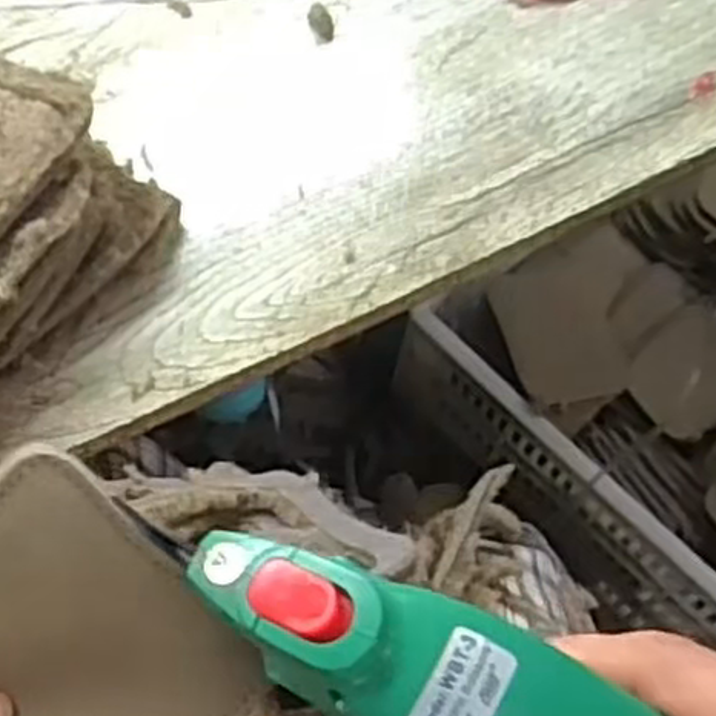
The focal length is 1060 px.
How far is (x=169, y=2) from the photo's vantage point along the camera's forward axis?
562 millimetres

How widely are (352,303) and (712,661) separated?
26.6cm

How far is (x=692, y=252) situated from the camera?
39.49 inches

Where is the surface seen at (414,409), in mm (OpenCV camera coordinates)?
(50, 50, 1011)

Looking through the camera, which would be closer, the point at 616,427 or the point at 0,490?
the point at 0,490

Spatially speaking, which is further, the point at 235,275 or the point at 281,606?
the point at 235,275

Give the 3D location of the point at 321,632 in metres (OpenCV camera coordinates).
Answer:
(-0.008, 0.060, 0.228)

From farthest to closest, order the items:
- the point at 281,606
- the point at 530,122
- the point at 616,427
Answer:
the point at 616,427 > the point at 530,122 > the point at 281,606

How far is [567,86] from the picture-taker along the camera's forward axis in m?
0.56

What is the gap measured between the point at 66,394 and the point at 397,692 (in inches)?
10.32

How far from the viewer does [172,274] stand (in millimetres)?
480

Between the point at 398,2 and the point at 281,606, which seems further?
the point at 398,2

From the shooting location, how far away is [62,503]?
249 mm

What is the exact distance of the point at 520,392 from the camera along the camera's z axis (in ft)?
2.82

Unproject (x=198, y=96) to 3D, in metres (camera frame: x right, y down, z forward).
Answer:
(-0.080, -0.128, 0.535)

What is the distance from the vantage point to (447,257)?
500mm

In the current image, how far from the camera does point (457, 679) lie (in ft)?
0.75

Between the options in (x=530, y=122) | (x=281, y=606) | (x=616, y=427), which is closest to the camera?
(x=281, y=606)

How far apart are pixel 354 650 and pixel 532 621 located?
1.007 feet

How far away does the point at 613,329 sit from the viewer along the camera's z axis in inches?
37.26

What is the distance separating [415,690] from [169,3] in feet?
1.42

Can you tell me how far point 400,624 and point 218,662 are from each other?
6.0 centimetres

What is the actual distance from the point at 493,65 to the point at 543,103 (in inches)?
1.31
